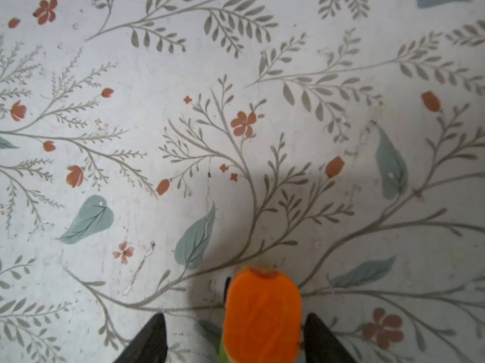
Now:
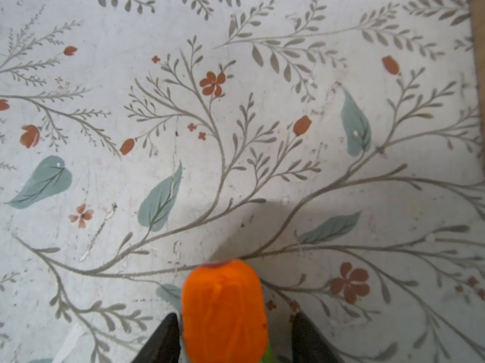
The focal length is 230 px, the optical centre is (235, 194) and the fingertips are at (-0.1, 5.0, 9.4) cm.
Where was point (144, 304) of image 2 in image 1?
[183, 338]
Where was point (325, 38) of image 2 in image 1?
[360, 73]
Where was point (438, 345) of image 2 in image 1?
out of view
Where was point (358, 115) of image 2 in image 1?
[395, 156]
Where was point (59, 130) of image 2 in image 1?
[100, 170]
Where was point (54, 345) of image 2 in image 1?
out of view
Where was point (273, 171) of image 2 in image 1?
[305, 214]
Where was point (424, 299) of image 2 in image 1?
[462, 349]
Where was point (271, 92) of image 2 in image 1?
[303, 132]
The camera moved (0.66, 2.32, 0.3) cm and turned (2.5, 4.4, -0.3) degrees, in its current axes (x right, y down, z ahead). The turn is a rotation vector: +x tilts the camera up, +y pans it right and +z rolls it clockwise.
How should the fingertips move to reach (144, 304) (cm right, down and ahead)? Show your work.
Match in image 1: (183, 338)
Lens distortion: small
With the camera's turn undone = (183, 338) rotated by (-2.5, -4.4, 0.3) degrees = (161, 355)
Parallax in y = 355 - 304 = 51 px
Pixels from centre = 355 - 194 = 161 px
Depth = (focal length * move down - pixels from centre * move ahead) / parallax = (230 * 2.32 - 161 * 0.3) / 51 = (533.6 - 48.3) / 51 = 485.3 / 51 = 9.5 cm
Right of the camera: about -3.8 cm
Down from the camera: about 4.3 cm
From the fingertips = (right, down, depth) - fingertips = (-3.8, 4.3, 9.5) - (-0.1, 5.0, 9.4) = (-3.7, -0.7, 0.1) cm
Is that point where the fingertips would close? maybe
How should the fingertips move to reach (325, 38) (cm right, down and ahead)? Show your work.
Match in image 1: (360, 73)
Lens distortion: small
With the camera's turn undone = (360, 73) rotated by (-2.5, -4.4, 0.3) degrees = (336, 90)
Parallax in y = 90 - 38 = 52 px
Pixels from centre = 90 - 194 = -104 px
Depth = (focal length * move down - pixels from centre * move ahead) / parallax = (230 * 2.32 - (-104) * 0.3) / 52 = (533.6 - (-31.2)) / 52 = 564.8 / 52 = 10.9 cm
Right of the camera: about 4.3 cm
Down from the camera: about -7.0 cm
From the fingertips = (right, down, depth) - fingertips = (4.3, -7.0, 10.9) - (-0.1, 5.0, 9.4) = (4.4, -12.0, 1.5) cm
Is that point where the fingertips would close? no
